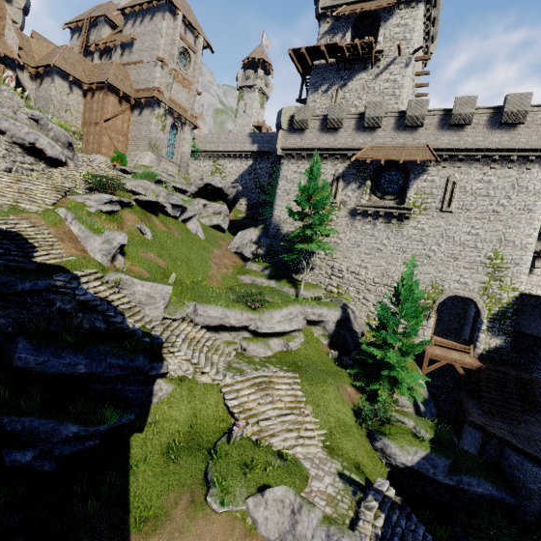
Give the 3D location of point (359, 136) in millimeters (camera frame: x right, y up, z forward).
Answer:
(7165, 10697, 25564)

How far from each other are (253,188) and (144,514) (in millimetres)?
40831

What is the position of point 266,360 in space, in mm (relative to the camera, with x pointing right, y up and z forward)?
(-253, -5028, 16869)

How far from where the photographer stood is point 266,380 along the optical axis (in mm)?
14663

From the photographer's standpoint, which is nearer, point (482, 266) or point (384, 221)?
point (482, 266)

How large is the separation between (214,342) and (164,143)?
25090mm

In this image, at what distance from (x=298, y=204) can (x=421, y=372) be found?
586 inches

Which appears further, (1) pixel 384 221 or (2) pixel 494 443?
(1) pixel 384 221

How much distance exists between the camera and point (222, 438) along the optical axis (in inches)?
452

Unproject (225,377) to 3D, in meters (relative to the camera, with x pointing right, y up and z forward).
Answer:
(-2.08, -4.94, 13.98)

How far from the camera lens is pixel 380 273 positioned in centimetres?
2484

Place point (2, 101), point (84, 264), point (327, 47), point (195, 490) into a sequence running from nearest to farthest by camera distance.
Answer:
1. point (195, 490)
2. point (84, 264)
3. point (2, 101)
4. point (327, 47)

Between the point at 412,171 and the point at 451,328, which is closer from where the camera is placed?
the point at 412,171

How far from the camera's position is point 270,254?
2811 centimetres

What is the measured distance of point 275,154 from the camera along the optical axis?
28816mm

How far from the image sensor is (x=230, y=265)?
26.4 meters

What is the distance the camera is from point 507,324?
69.7 ft

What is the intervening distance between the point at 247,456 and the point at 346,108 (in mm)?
25756

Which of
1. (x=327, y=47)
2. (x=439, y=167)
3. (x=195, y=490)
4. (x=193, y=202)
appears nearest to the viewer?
(x=195, y=490)

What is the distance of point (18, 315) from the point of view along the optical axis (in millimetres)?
10282

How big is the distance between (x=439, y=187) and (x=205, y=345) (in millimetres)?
20201

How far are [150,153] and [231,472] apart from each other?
98.8 ft

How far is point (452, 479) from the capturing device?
12.9m
